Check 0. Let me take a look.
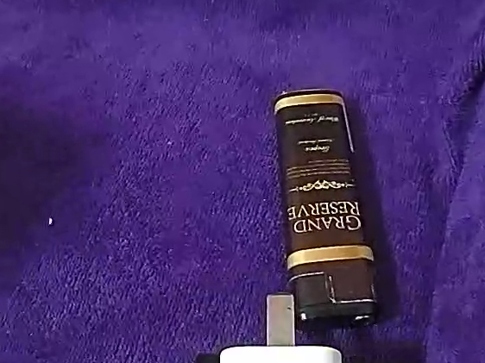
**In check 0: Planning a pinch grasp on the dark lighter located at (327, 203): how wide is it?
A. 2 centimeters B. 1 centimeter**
A. 2 centimeters

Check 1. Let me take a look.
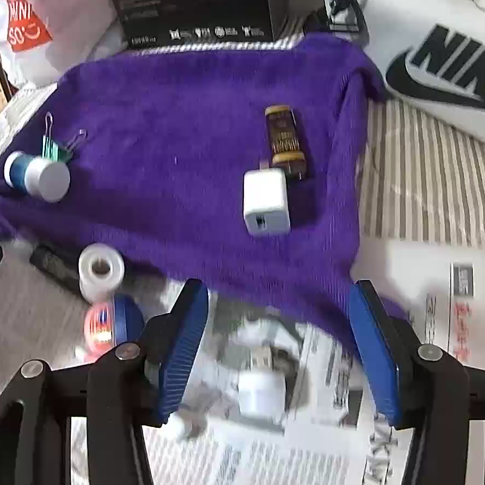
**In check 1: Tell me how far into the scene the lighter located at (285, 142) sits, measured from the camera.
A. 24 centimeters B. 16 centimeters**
A. 24 centimeters

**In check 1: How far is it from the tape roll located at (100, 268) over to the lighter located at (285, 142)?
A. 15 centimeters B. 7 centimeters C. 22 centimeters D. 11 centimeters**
A. 15 centimeters

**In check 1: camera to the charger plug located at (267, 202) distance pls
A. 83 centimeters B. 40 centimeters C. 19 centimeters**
C. 19 centimeters

